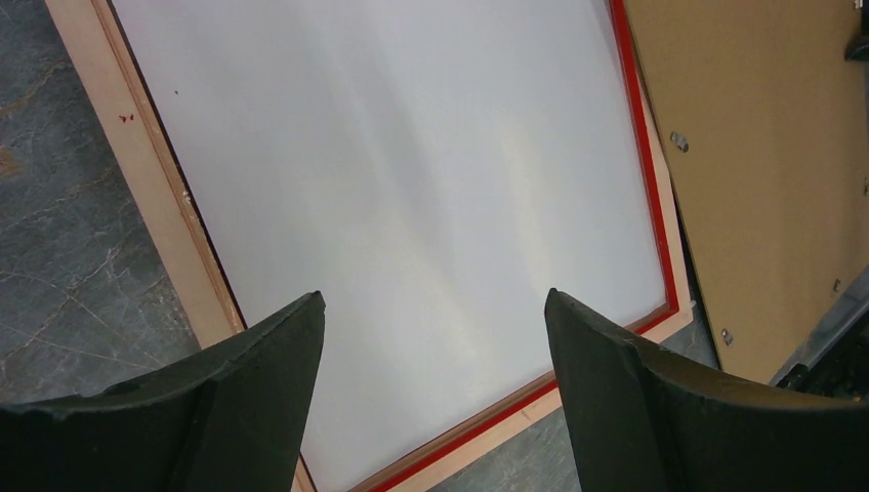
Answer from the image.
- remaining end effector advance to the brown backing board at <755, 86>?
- ~26.9 cm
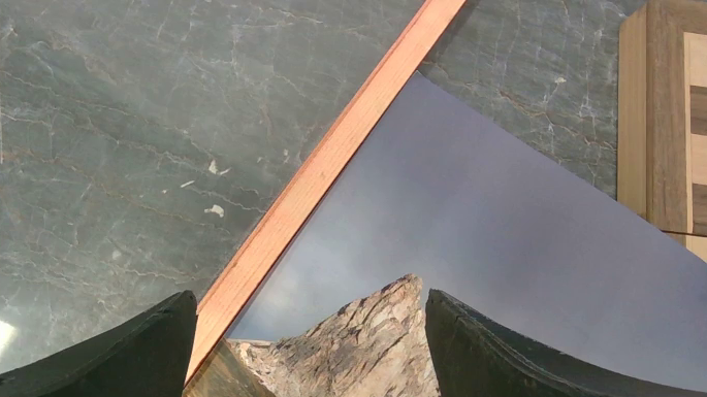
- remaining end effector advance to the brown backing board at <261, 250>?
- ~6.9 cm
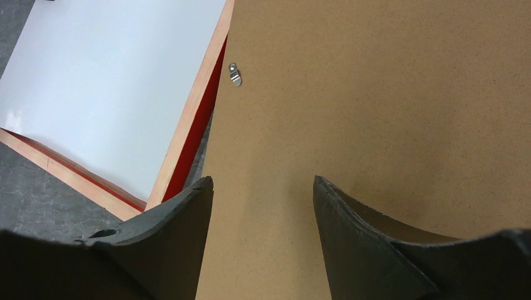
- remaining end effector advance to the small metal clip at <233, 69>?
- ~11.8 cm
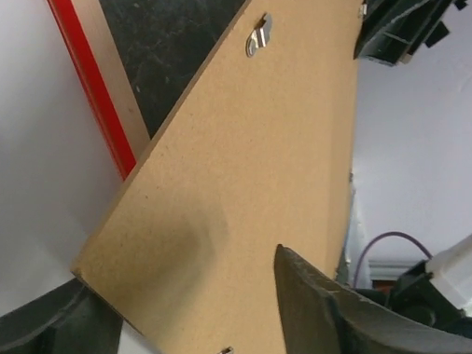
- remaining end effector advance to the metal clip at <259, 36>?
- ~6.7 cm
